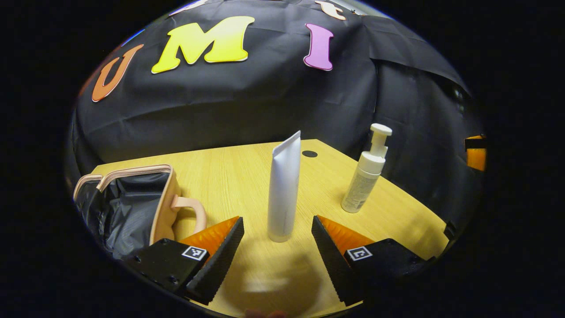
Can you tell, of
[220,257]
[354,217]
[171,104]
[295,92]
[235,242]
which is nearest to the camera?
[220,257]

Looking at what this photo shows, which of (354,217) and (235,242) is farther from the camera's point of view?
(354,217)

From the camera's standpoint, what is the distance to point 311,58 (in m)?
0.376

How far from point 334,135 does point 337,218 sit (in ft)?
1.671

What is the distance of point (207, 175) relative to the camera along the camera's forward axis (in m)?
0.308

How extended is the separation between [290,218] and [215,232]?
8.7 centimetres

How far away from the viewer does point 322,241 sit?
9.8 cm

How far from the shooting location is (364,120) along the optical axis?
25.04 inches

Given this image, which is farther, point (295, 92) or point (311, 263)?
point (295, 92)

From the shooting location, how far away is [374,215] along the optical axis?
21.5cm

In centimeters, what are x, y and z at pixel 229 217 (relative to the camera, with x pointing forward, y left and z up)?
(20.6, 8.8, -10.8)

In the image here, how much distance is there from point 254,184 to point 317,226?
196mm

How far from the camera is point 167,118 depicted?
32.4 centimetres

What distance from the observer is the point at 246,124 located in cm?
45.6

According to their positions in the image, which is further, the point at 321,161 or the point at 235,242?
the point at 321,161

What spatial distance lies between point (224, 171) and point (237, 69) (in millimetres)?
354

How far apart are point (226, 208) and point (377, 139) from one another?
273 mm

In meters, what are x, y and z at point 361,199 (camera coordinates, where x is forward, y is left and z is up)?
(0.205, -0.137, -0.077)

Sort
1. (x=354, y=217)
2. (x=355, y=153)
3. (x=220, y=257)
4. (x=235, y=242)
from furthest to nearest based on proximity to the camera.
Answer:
(x=355, y=153) > (x=354, y=217) > (x=235, y=242) > (x=220, y=257)

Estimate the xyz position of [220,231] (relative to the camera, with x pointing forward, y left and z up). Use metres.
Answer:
(0.100, 0.054, -0.071)

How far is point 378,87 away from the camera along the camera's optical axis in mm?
504

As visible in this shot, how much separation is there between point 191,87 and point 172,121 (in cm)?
14.1

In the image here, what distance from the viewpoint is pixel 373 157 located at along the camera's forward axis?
0.558 feet
